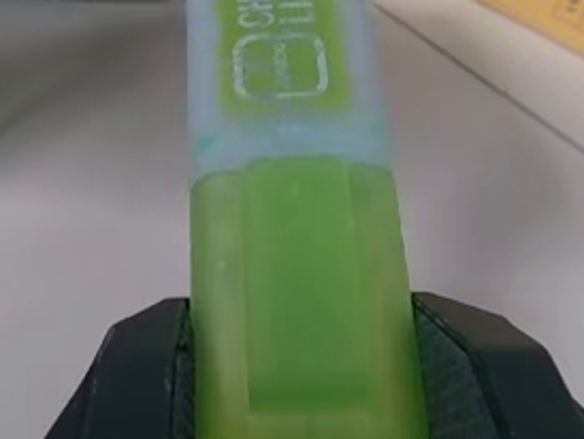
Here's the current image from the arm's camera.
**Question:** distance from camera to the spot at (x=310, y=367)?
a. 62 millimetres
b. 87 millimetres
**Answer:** b. 87 millimetres

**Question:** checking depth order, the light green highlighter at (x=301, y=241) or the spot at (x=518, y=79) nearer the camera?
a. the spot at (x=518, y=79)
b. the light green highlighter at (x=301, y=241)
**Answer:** b. the light green highlighter at (x=301, y=241)

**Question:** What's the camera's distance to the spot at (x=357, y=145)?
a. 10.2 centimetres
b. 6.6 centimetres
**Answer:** a. 10.2 centimetres

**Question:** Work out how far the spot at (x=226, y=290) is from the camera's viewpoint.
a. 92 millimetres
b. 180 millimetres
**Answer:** a. 92 millimetres

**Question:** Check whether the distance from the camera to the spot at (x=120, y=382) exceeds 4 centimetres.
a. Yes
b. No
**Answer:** a. Yes

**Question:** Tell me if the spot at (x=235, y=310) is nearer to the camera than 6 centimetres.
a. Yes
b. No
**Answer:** b. No

